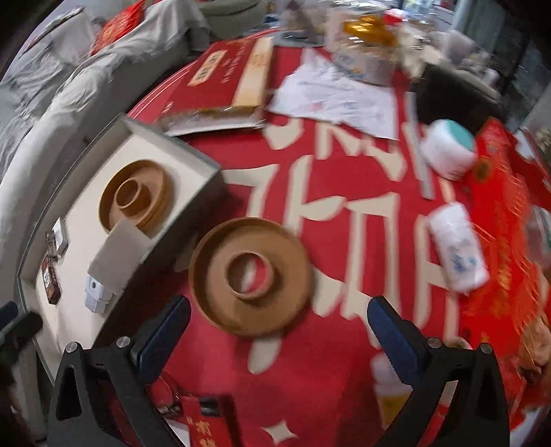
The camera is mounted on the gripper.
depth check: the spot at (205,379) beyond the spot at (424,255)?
Nope
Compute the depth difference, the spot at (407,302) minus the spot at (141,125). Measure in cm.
Approximately -4.7 cm
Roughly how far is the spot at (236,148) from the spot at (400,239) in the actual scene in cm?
Approximately 17.4 cm
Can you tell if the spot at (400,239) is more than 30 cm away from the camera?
Nope
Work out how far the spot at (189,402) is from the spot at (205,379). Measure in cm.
Approximately 2.7 cm
